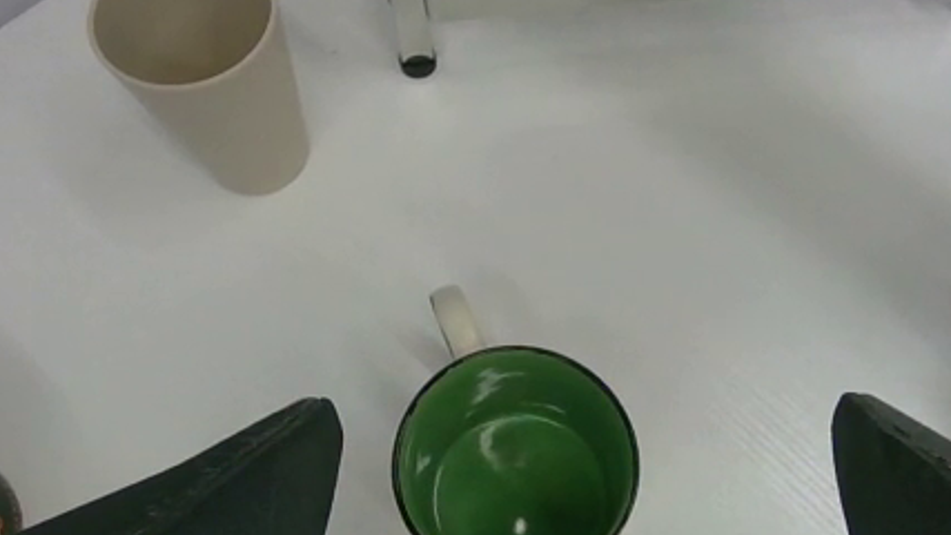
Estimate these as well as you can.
Operator: Suppose the glossy green-lined mug is pushed on its left side, camera view. Does it slide toward the beige tumbler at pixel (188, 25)?
Robot: no
Operator: If fog creeps into the image from the top edge, which of the glossy green-lined mug or the beige tumbler is swallowed first?
Robot: the beige tumbler
Operator: Suppose someone exchanges the positions of the beige tumbler and the glossy green-lined mug; where would the glossy green-lined mug sit relative to the beige tumbler in the photo, right or left?
Robot: left
Operator: If you pan a magnifier downward starting at the photo's top edge, which of the beige tumbler or the glossy green-lined mug does it pass over first?
Robot: the beige tumbler
